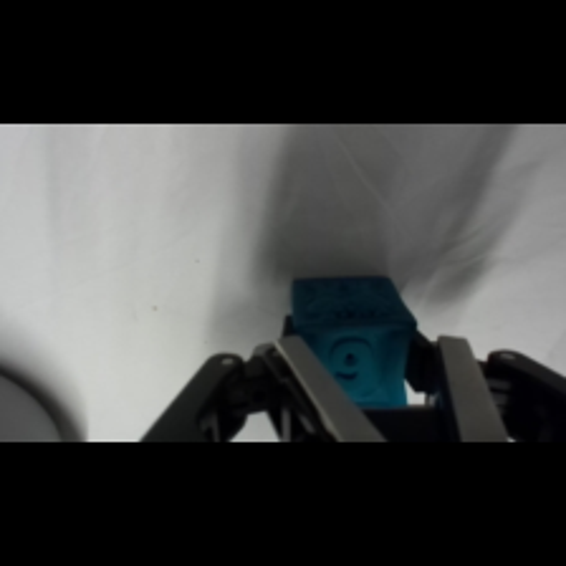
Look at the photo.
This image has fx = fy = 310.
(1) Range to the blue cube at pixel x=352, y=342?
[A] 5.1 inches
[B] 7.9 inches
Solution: A
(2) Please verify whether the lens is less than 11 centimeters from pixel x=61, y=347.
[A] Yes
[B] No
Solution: B
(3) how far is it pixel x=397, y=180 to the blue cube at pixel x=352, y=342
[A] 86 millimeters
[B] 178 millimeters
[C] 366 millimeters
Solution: A
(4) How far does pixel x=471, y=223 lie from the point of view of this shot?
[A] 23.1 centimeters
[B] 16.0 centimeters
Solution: B
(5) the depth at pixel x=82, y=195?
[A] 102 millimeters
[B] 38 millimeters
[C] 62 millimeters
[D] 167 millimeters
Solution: D
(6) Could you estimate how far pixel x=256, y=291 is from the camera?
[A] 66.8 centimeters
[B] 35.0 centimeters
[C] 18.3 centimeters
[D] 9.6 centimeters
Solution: C
